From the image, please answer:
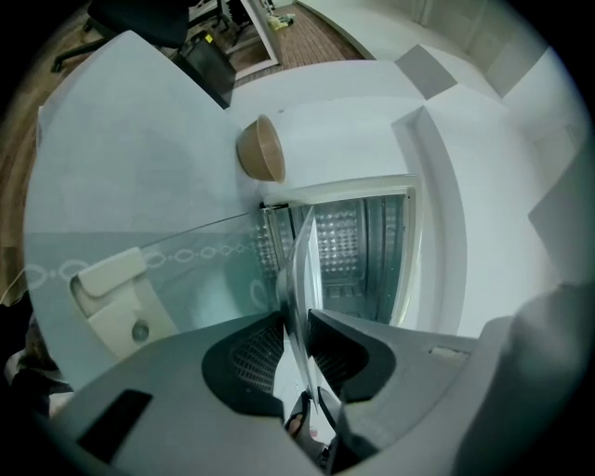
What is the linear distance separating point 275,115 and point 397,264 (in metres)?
0.783

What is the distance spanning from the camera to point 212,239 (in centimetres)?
13.6

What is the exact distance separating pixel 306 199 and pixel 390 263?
21.9cm

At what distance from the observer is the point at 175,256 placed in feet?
0.306

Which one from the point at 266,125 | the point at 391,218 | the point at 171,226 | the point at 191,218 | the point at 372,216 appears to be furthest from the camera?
the point at 372,216

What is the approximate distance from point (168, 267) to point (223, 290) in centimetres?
6.9

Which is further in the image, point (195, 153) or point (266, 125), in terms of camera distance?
point (266, 125)

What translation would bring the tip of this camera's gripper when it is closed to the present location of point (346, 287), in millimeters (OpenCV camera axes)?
(166, 118, 364)

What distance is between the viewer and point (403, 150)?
56.2 centimetres

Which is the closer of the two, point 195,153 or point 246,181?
point 195,153

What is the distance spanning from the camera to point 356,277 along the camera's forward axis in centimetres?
48.6

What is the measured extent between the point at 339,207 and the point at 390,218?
0.647 ft

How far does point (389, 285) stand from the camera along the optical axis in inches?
10.57

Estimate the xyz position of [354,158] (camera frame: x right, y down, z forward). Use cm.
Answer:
(28.4, -40.6, 61.5)

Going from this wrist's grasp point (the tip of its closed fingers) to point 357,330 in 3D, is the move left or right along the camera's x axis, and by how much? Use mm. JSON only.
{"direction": "right", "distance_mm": 25}

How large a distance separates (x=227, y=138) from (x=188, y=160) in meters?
0.087

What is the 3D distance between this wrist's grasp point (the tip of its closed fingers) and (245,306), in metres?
0.111

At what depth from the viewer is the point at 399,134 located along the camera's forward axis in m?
0.558

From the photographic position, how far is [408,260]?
0.666 feet

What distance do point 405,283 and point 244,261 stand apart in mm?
277

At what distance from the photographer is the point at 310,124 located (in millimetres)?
619

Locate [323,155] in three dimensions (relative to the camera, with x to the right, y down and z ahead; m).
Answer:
(0.128, -0.423, 0.638)

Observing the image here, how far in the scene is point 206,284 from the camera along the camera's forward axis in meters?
0.122

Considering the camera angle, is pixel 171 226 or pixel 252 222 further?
pixel 252 222

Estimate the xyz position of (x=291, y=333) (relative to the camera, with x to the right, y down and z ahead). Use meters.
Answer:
(-0.005, 0.071, 0.095)

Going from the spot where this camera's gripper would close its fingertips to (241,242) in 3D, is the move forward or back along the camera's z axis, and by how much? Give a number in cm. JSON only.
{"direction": "forward", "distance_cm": 7.5}

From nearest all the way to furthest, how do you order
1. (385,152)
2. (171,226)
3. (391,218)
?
(171,226) < (391,218) < (385,152)
